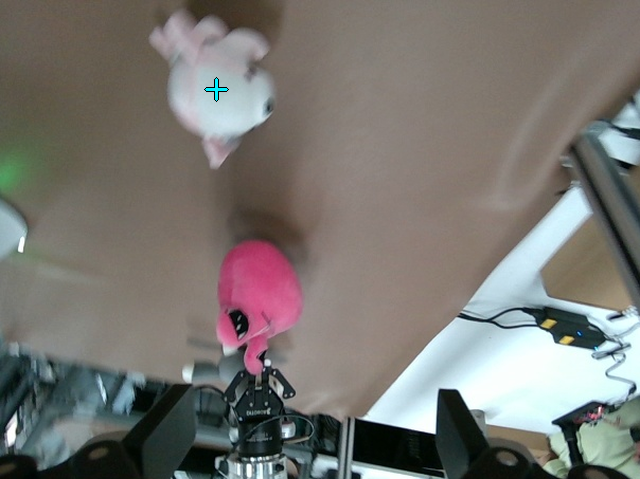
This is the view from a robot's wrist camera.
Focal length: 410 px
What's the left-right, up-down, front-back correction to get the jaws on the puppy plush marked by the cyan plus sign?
left by 127 mm, then up by 221 mm, then forward by 302 mm
